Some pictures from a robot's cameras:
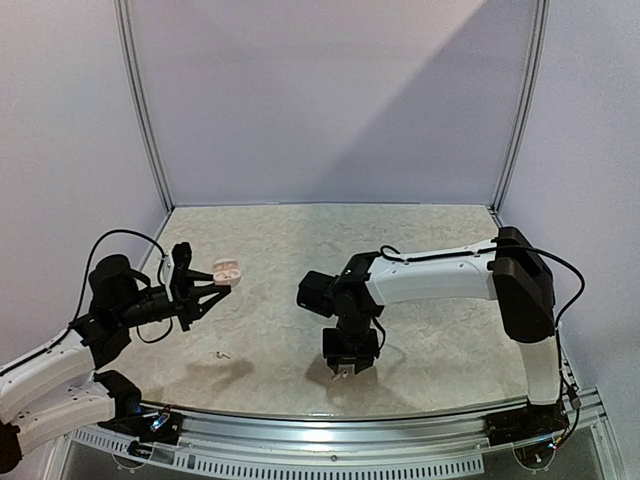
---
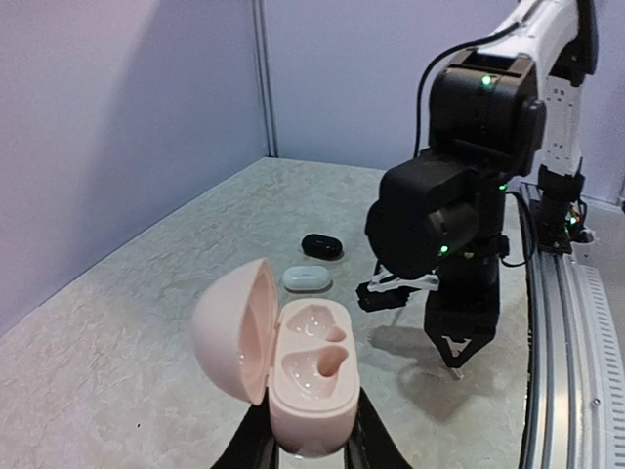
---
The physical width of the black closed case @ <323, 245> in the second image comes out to 3.9 cm.
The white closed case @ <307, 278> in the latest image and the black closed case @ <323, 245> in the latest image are 8.0 cm apart.
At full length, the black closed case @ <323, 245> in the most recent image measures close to 6.7 cm.
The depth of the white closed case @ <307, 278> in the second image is 45.4 cm.
